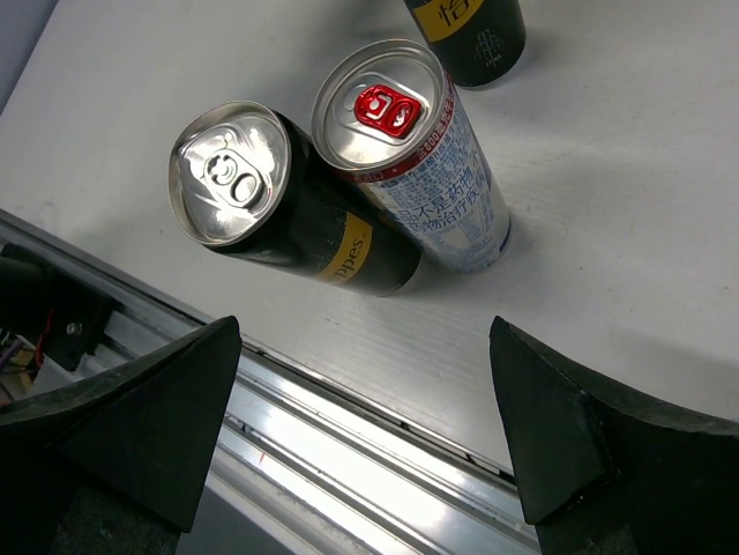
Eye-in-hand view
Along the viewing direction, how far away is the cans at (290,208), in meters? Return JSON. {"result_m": 0.158}
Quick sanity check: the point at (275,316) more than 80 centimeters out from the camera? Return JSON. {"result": false}
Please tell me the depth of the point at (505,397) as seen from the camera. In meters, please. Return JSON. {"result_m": 0.129}
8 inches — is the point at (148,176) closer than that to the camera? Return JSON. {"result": false}
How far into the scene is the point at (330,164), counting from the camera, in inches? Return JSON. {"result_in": 6.4}
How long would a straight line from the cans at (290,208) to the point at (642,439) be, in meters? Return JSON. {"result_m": 0.126}
